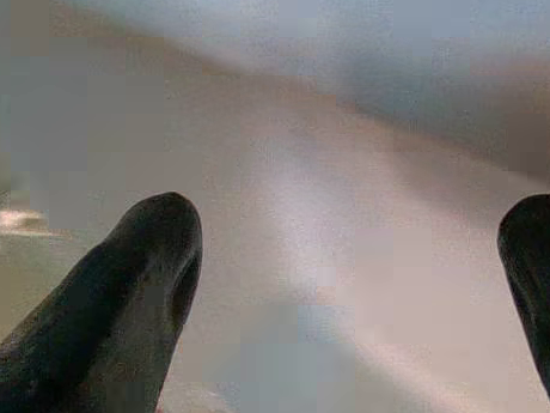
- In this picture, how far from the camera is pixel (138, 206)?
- 4 inches.
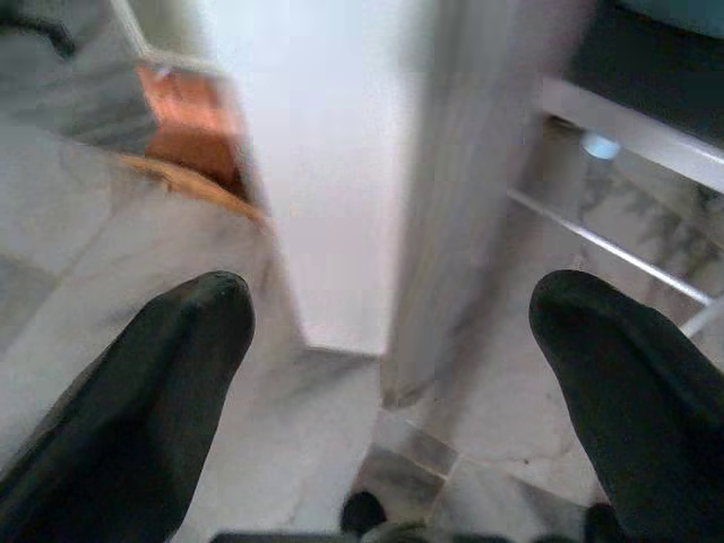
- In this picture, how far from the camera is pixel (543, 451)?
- 27 inches.
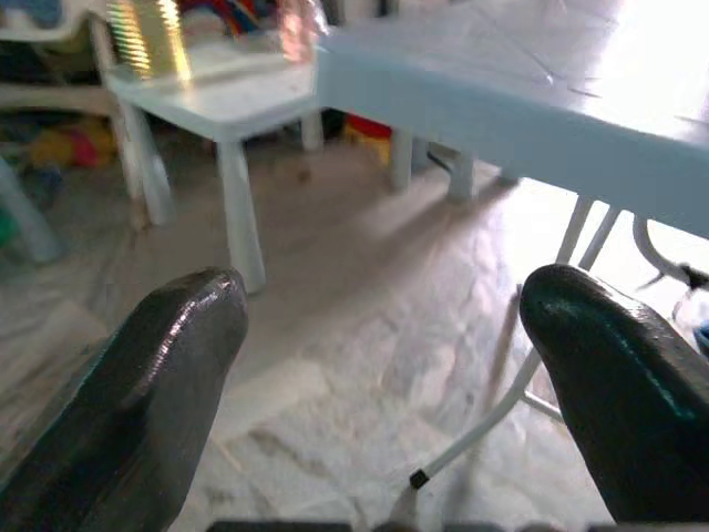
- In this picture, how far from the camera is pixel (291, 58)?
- 47 inches.
